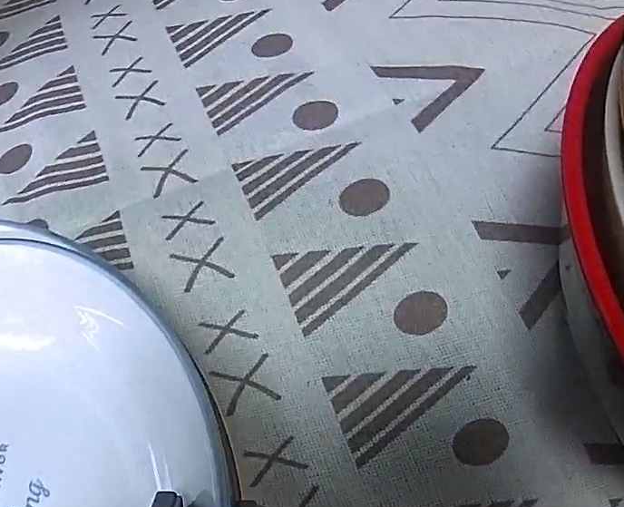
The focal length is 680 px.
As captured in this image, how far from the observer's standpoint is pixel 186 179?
25.5 centimetres

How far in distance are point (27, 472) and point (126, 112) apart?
0.162m

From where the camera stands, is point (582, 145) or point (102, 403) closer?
point (582, 145)

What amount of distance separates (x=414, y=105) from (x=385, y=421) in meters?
0.125

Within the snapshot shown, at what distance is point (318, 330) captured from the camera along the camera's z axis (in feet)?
0.722

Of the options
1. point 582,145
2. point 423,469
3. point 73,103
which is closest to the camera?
point 582,145

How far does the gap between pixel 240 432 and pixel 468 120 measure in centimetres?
14.4

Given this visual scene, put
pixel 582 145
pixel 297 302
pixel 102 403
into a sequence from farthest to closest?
pixel 297 302
pixel 102 403
pixel 582 145

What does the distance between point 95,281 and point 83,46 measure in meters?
0.178

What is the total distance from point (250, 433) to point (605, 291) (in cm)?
11.9

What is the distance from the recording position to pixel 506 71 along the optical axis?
0.266 m

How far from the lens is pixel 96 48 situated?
0.982 ft

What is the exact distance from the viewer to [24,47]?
309mm

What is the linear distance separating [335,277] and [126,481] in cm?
9.9

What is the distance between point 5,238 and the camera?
173mm

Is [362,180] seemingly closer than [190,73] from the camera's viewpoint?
Yes

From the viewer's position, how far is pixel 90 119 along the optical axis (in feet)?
0.908

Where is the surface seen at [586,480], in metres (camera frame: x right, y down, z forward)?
(0.087, 0.066, 0.189)

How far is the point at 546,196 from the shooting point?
236mm

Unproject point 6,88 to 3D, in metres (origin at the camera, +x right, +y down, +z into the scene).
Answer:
(-0.144, -0.084, 0.298)

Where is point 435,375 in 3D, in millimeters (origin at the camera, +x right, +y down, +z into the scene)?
(40, 37, 210)

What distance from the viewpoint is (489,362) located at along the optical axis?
0.210 metres

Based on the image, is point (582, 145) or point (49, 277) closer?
point (582, 145)
